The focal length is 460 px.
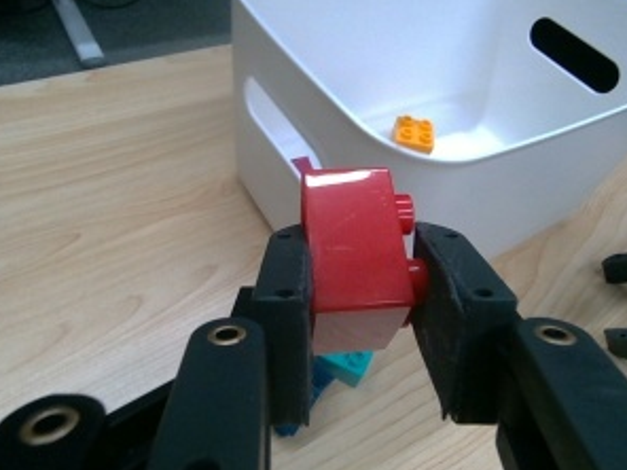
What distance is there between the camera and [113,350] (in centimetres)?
26.0

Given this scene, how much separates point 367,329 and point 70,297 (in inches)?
9.18

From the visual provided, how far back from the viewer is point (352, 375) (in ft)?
0.84

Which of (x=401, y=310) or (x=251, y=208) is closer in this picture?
(x=401, y=310)

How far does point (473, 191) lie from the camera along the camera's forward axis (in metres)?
0.20

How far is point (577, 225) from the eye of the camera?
0.38m

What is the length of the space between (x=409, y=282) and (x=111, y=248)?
25.5cm

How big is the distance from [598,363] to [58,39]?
180.1 centimetres

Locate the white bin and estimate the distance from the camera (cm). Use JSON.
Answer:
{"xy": [505, 200], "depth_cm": 23.6}

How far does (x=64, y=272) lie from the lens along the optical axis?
28.5 cm

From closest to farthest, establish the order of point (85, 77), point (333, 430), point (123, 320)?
1. point (333, 430)
2. point (123, 320)
3. point (85, 77)

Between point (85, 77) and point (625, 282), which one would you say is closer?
point (625, 282)

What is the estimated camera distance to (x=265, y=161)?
27.5 centimetres

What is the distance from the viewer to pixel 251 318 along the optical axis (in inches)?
2.99

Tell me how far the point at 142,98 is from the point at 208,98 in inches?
2.16

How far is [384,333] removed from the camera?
10.9cm

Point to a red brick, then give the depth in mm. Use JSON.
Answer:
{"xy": [352, 257], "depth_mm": 98}

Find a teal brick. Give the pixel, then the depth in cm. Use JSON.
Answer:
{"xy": [348, 367], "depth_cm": 25.5}

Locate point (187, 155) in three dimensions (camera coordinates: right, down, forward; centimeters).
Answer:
(-9.8, -6.2, 36.1)

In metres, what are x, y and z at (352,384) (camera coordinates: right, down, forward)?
(0.023, 0.086, 0.264)

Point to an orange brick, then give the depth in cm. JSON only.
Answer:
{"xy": [414, 134], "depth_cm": 38.0}
